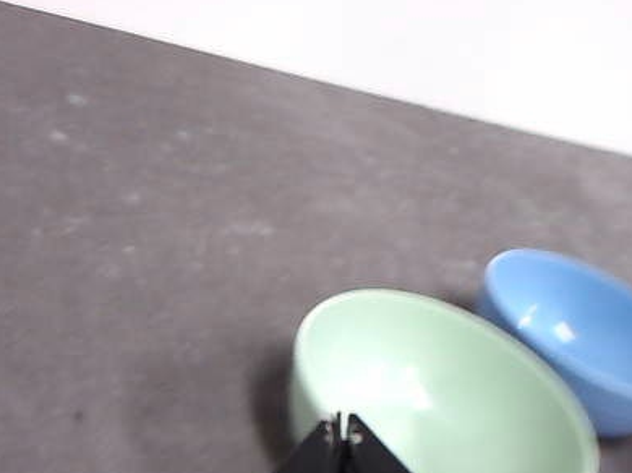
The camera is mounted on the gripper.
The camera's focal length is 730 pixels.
Determine whether the blue bowl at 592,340 is positioned to the right of the gripper in the frame. Yes or no?
=> yes
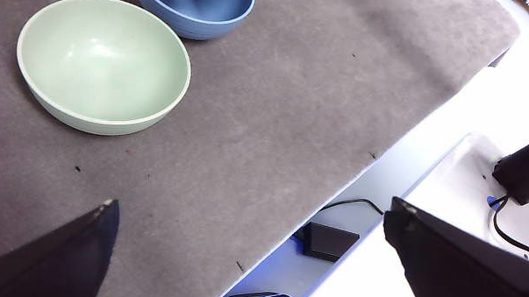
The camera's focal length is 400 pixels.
Determine whether the blue bowl at 218,8 is positioned to the right of the gripper in the frame. Yes or no?
=> no
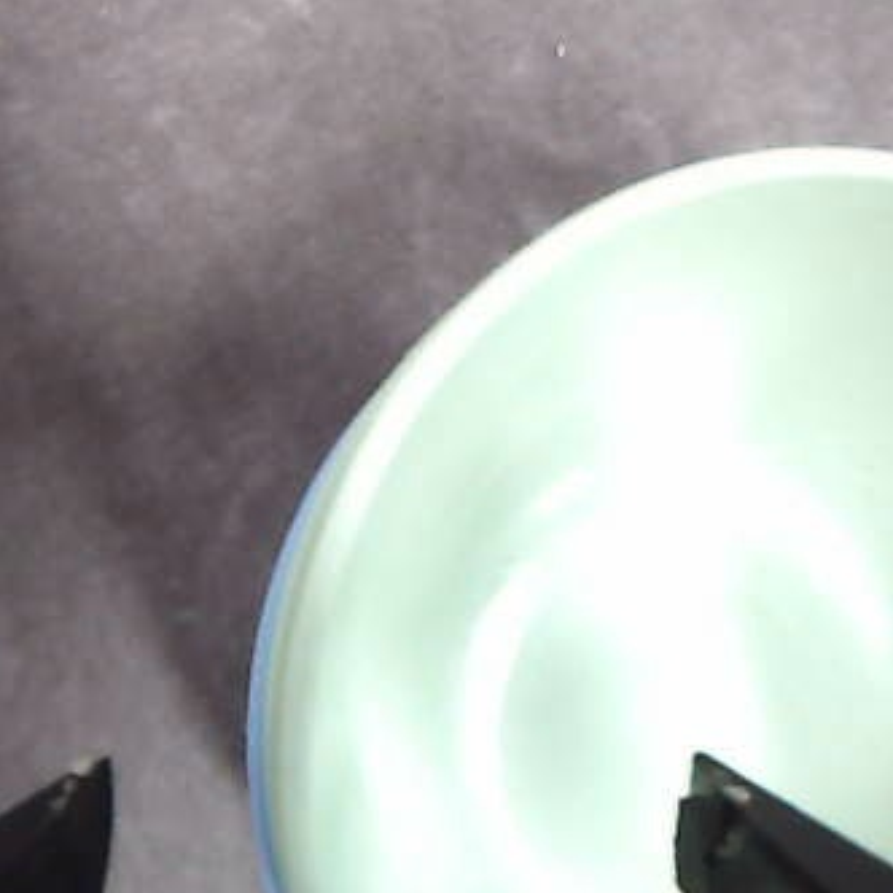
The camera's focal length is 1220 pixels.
Determine whether the pale green top bowl at 781,687 is positioned to the right of the gripper in the frame. Yes or no?
=> yes
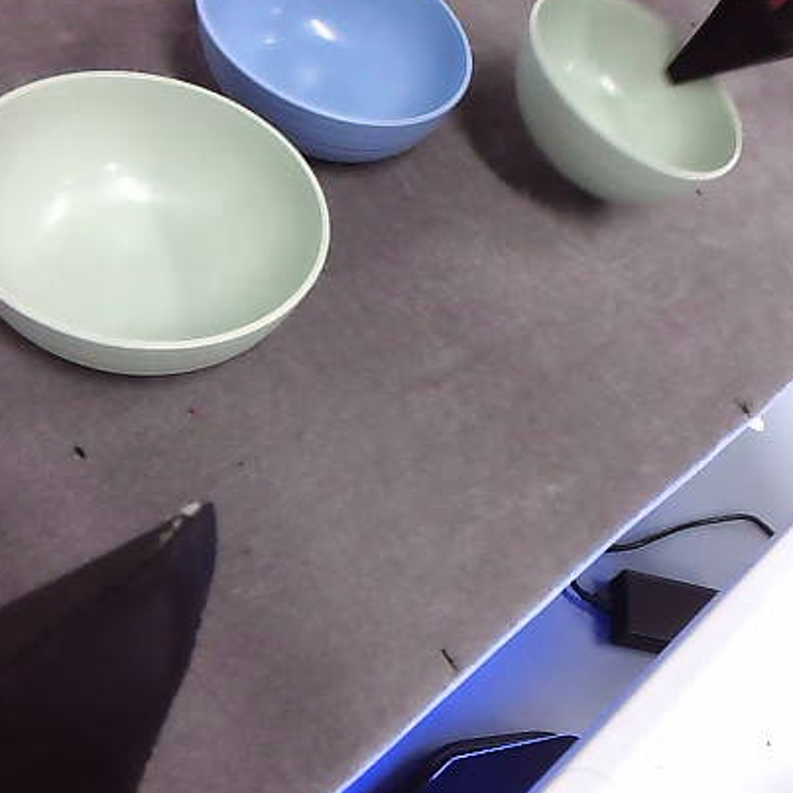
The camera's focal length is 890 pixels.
Determine whether the blue bowl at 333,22 is positioned to the right of the gripper in the frame. Yes or no?
=> no
